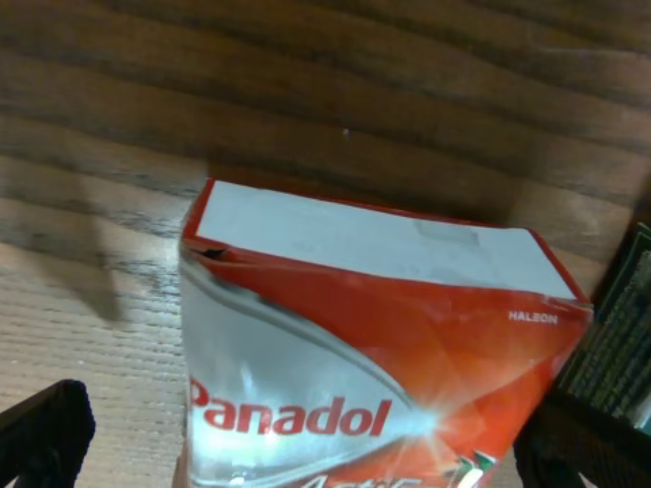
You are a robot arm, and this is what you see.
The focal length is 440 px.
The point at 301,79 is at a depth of 3.3 inches.
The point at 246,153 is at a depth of 3.6 inches.
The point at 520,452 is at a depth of 3.2 inches.
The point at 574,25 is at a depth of 3.4 inches.
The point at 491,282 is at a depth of 3.1 inches.
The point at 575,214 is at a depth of 4.2 inches.
